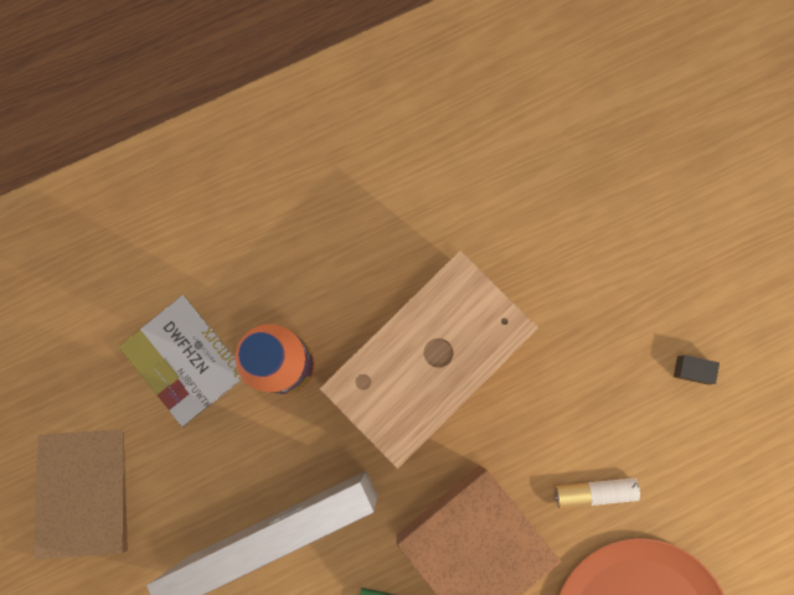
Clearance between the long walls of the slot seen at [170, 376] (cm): 1.3
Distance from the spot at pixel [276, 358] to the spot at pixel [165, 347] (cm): 17.3
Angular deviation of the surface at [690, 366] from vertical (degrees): 89
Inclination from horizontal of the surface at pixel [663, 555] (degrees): 24
